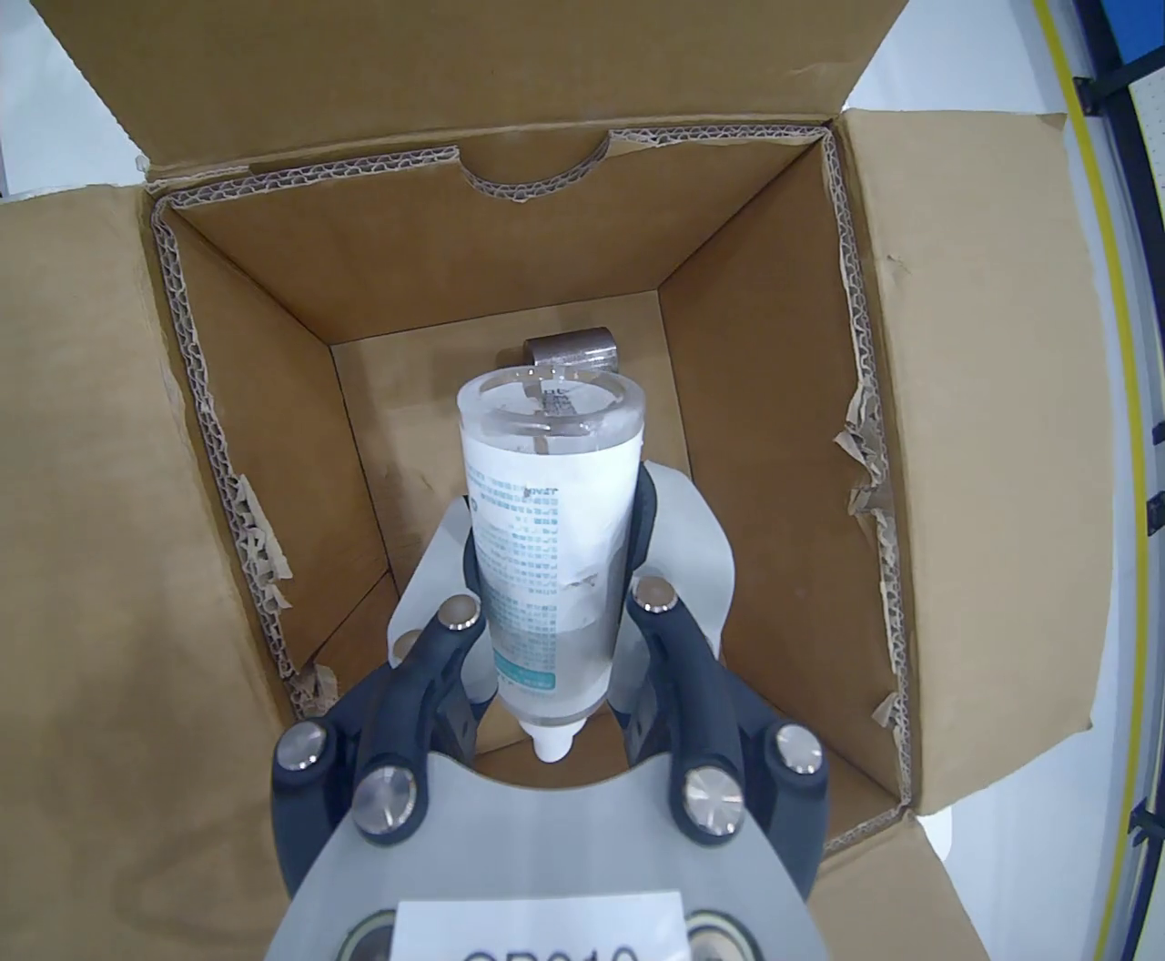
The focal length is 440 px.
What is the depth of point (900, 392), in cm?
16.4
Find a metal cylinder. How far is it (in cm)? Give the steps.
Location: (588, 348)
Edge pixels: (523, 349), (616, 349)
Apparent size = 616 - 523 = 93 px
True size ~ 5.5 cm
Depth = focal length * true size / apparent size = 440 * 5.5 / 93 = 26.0 cm
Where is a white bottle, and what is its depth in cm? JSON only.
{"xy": [552, 441], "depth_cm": 8.0}
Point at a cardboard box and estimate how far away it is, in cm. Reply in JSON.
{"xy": [856, 321], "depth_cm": 16.2}
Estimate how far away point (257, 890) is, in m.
0.131
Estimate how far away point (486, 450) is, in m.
0.084
